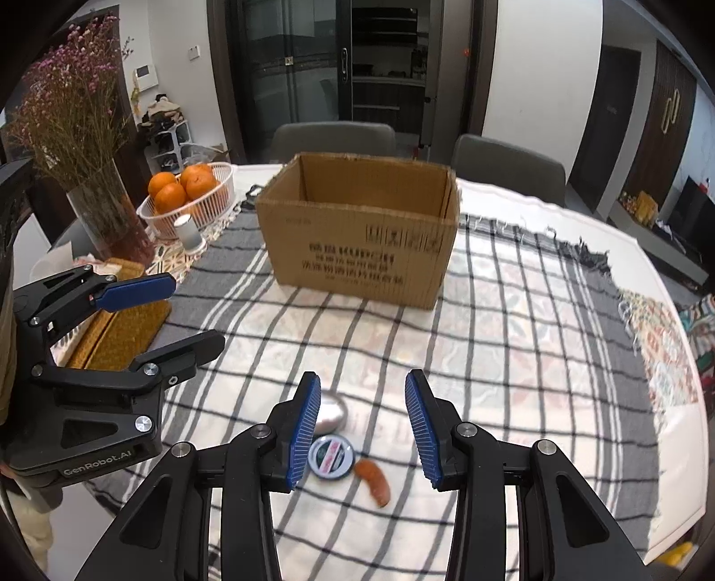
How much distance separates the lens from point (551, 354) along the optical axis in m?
0.322

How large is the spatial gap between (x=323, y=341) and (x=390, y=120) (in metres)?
3.325

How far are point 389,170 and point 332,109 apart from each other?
1357 millimetres

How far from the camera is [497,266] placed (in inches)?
16.96

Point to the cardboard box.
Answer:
(362,237)

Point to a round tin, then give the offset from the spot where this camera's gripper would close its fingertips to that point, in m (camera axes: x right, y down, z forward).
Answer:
(331,458), offset (-0.031, 0.110, 0.110)

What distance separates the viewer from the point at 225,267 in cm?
42.9

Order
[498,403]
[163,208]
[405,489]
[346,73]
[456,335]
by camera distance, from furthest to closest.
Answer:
[346,73] → [163,208] → [456,335] → [498,403] → [405,489]

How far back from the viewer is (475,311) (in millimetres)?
370

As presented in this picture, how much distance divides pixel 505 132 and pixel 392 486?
1560mm

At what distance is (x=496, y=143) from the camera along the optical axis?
60.8 centimetres

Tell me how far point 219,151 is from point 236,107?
0.320 m

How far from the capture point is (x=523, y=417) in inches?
10.73

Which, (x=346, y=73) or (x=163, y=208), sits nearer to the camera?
(x=163, y=208)

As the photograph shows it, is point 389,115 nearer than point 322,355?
No

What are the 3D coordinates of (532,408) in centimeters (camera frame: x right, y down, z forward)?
(21.2, 12.4, 27.8)

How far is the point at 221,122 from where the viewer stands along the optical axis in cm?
130.9

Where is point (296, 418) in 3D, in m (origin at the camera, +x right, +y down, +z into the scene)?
(-0.022, 0.037, 0.085)

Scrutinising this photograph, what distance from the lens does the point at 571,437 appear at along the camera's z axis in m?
0.246
